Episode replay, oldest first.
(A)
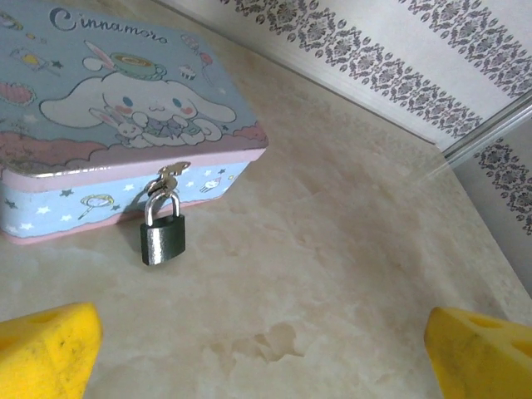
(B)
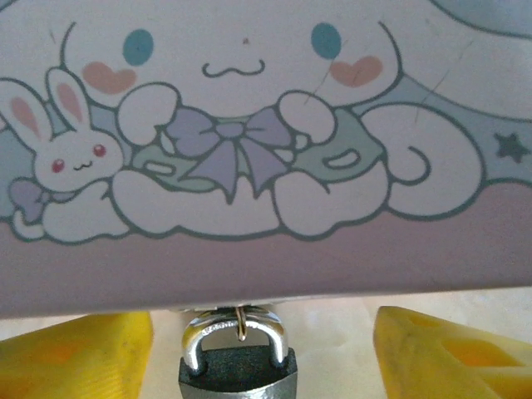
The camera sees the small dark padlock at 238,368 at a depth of ninety-three millimetres.
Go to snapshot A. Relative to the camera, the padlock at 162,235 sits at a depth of two hundred eighteen millimetres.
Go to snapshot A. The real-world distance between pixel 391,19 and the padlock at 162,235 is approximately five hundred eighteen millimetres.
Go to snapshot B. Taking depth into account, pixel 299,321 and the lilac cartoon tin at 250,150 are eighty-one millimetres apart.
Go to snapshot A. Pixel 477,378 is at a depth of seventy-four millimetres.
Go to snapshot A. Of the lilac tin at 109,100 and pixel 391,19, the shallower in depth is the lilac tin at 109,100.
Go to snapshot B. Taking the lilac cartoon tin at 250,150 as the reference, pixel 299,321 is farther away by sixty-two millimetres.
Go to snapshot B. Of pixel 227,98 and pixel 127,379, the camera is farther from pixel 127,379.
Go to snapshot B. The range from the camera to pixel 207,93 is fifty-six millimetres.
